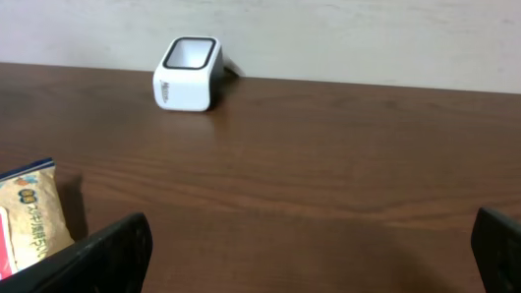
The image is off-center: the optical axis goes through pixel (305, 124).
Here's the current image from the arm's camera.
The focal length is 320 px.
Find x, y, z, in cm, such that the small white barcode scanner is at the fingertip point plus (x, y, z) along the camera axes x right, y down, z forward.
(-17.4, -11.4, 38.2)

